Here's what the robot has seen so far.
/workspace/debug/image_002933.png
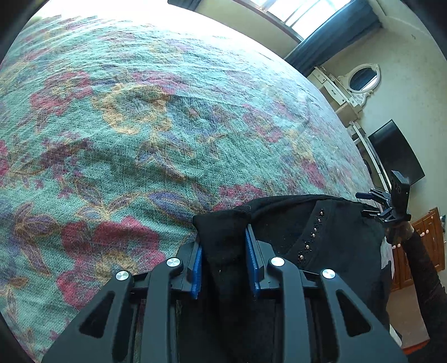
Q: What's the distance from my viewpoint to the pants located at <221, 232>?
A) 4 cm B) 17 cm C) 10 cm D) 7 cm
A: C) 10 cm
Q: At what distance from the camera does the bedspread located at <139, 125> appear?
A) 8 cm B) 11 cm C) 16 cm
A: B) 11 cm
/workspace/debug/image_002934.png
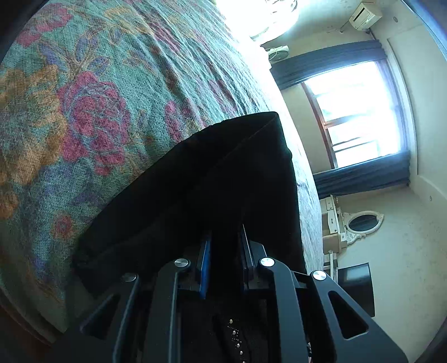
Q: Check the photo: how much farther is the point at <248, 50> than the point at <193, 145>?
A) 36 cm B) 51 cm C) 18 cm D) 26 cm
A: B) 51 cm
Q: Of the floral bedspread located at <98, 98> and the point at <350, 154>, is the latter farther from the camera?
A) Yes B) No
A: A) Yes
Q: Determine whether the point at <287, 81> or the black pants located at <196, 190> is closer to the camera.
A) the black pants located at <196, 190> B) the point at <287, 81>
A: A) the black pants located at <196, 190>
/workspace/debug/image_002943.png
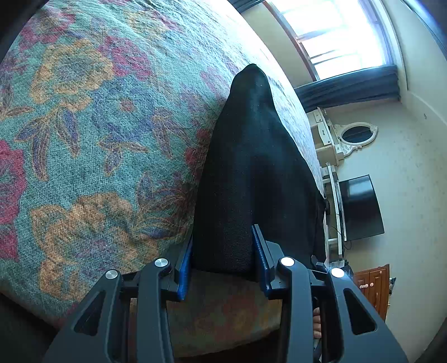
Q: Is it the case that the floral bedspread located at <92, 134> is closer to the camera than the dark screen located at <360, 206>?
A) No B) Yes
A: B) Yes
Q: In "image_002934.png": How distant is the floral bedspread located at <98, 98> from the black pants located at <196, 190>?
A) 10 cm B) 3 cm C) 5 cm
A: A) 10 cm
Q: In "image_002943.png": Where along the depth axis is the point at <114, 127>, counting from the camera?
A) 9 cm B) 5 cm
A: A) 9 cm
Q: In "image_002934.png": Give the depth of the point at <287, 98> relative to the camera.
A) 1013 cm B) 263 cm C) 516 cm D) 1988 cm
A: B) 263 cm
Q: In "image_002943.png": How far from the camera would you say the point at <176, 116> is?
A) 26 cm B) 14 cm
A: B) 14 cm
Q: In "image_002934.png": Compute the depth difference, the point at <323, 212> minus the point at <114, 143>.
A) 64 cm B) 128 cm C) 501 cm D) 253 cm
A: D) 253 cm
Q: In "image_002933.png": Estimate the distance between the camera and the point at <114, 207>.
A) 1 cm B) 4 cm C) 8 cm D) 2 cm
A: C) 8 cm
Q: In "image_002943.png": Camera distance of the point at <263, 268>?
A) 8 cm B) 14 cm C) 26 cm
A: A) 8 cm
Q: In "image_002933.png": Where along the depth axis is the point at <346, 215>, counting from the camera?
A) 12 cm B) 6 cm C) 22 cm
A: C) 22 cm
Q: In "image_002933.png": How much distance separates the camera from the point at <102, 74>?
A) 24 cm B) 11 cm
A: B) 11 cm
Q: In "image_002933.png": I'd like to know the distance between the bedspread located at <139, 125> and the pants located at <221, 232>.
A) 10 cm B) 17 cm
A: A) 10 cm
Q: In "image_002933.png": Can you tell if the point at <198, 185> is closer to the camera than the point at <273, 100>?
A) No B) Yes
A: B) Yes
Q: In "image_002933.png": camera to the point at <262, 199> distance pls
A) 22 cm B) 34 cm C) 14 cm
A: C) 14 cm
